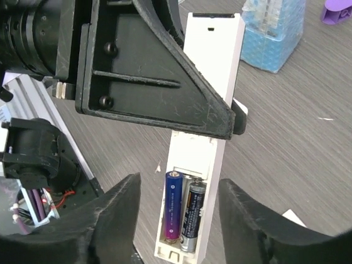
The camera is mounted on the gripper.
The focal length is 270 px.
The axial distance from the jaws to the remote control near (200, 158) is 0.6 inches.
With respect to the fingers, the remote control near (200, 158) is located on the right.
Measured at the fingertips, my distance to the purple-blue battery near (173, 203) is 0.7 inches.
